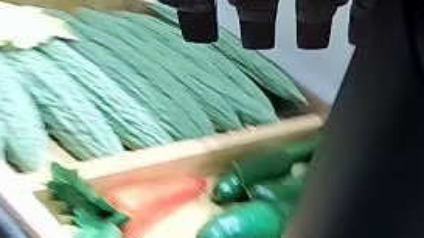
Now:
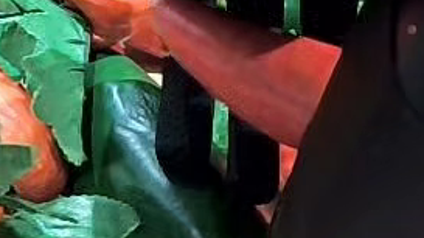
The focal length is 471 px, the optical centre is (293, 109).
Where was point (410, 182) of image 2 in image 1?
on the gripper
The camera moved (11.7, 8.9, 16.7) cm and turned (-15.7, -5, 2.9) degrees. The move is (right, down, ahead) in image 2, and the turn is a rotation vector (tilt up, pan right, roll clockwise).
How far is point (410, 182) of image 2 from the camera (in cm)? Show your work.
Match in image 1: it moves with the camera, so can't triangulate
Depth by eye ≈ 5.9 cm
